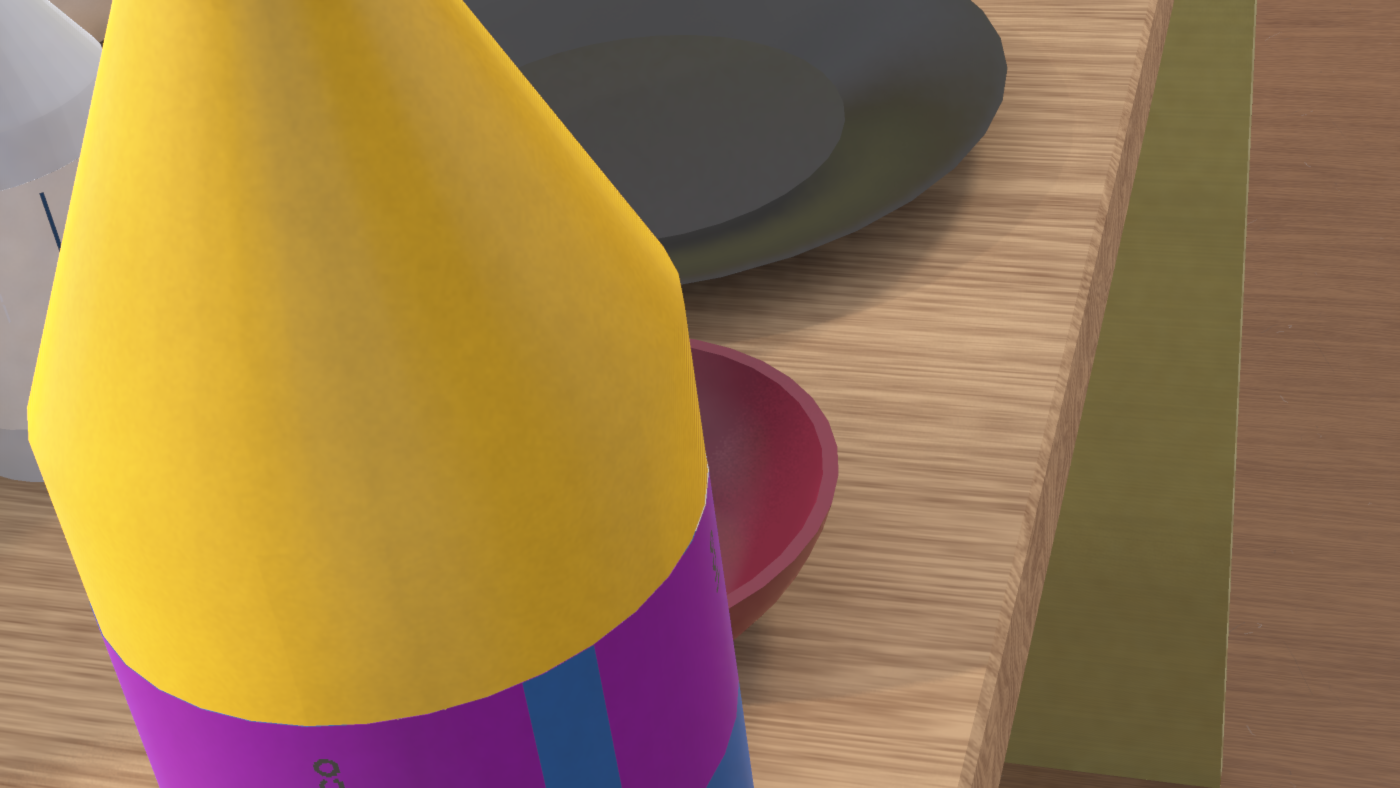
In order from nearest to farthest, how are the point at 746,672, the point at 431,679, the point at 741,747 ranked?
the point at 431,679
the point at 741,747
the point at 746,672

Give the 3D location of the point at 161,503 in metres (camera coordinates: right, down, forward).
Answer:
(-0.050, 0.010, 0.194)

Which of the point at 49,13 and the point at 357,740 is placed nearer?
the point at 357,740

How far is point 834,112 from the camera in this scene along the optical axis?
0.565 m

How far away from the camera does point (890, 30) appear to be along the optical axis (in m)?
0.584

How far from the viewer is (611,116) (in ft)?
1.896

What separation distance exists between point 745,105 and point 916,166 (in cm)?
7.6

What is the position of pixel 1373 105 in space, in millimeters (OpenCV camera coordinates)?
(635, -272, 1963)

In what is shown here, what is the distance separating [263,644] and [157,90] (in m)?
0.053

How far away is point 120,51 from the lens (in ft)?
0.624

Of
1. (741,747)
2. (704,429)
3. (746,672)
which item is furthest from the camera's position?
(704,429)

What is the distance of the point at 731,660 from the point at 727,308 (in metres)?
0.262

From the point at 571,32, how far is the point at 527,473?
439 mm

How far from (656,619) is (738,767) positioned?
38 mm

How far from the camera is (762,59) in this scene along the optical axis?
59.5 cm

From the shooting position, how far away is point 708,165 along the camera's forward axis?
21.63 inches

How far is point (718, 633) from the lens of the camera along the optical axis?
9.23 inches

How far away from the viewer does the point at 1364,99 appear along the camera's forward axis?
197.4 centimetres

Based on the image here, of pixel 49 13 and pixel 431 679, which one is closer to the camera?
pixel 431 679

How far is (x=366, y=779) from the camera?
0.209m

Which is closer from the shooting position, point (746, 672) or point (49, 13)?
point (746, 672)

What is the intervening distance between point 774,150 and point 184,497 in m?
0.372

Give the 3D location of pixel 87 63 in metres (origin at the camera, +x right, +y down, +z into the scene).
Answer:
(-0.130, -0.070, 0.442)
